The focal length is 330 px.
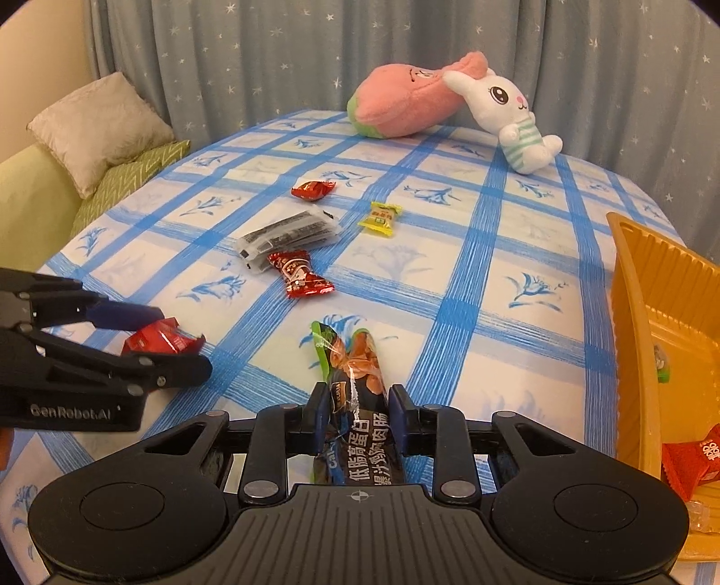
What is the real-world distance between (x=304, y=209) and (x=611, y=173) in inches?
24.39

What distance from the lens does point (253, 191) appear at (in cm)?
36.7

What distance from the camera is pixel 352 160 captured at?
426mm

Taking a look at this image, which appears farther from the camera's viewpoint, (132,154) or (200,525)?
(132,154)

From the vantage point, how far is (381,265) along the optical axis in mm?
267

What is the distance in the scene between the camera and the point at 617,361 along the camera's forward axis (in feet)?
0.631

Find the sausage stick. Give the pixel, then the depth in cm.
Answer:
(356, 405), 13.1 cm

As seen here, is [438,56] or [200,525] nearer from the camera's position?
[200,525]

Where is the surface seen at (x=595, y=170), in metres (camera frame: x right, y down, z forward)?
(0.458, -0.272, 0.492)

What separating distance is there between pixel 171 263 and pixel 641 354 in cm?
35.3

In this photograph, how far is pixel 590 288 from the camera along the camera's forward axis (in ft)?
0.815

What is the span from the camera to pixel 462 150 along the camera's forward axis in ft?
1.576

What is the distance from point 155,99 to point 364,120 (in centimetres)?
99.3

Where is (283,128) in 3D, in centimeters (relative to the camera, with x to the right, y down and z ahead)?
(-14.4, -35.4, 57.3)

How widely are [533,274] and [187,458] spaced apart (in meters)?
0.280

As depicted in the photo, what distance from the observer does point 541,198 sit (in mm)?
367

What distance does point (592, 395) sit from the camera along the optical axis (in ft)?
0.579

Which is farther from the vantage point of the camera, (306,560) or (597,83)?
(597,83)
